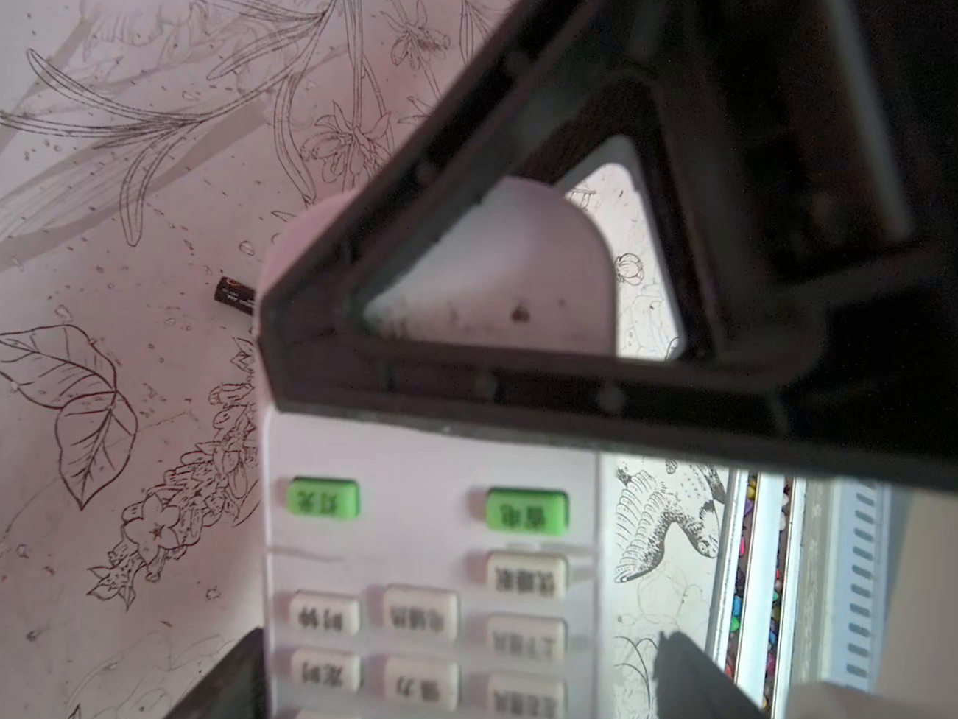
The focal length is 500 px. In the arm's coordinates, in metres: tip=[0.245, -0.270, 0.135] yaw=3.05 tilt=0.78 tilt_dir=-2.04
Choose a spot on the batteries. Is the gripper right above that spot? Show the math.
Batteries: pixel (235, 293)
Where the gripper would land: (461, 665)
Offset right in the picture ≈ -0.057 m
Offset up in the picture ≈ 0.111 m
Picture right, in the arm's axes = (cos(yaw), sin(yaw)) = (cos(3.05), sin(3.05)) = (-0.996, 0.091)
Picture up, in the arm's axes = (-sin(yaw), cos(yaw)) = (-0.091, -0.996)
Move = offset right * picture right + offset up * picture up = -0.057 * (-0.996, 0.091) + 0.111 * (-0.091, -0.996) = (0.047, -0.116) m
Target = tip + move = (0.245, -0.270) + (0.047, -0.116) = (0.292, -0.386) m
Distance to move = sqrt(0.047^2 + (-0.116)^2) = 0.125 m
Lined up (within 0.02 m)? 0.125 >= 0.02, so no
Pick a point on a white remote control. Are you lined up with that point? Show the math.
White remote control: pixel (431, 559)
Where the gripper would land: (461, 665)
Offset right in the picture ≈ -0.013 m
Offset up in the picture ≈ 0.020 m
Picture right, in the arm's axes = (cos(yaw), sin(yaw)) = (cos(3.05), sin(3.05)) = (-0.996, 0.091)
Picture up, in the arm's axes = (-sin(yaw), cos(yaw)) = (-0.091, -0.996)
Move = offset right * picture right + offset up * picture up = -0.013 * (-0.996, 0.091) + 0.020 * (-0.091, -0.996) = (0.011, -0.021) m
Target = tip + move = (0.245, -0.270) + (0.011, -0.021) = (0.256, -0.291) m
Distance to move = sqrt(0.011^2 + (-0.021)^2) = 0.024 m
Lined up (within 0.02 m)? 0.024 >= 0.02, so no
